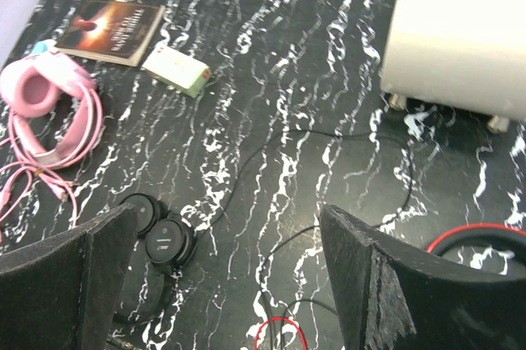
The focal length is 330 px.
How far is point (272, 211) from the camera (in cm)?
47.4
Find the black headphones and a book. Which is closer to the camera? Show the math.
Black headphones: pixel (164, 248), depth ≈ 45.8 cm
Book: pixel (111, 29), depth ≈ 67.0 cm
Depths: 45.8 < 67.0
Closer: black headphones
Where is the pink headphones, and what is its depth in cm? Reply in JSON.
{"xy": [42, 75], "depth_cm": 56.4}
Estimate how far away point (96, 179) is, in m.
0.572
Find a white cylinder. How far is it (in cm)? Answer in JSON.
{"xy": [472, 59], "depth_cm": 29.7}
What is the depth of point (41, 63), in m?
0.559
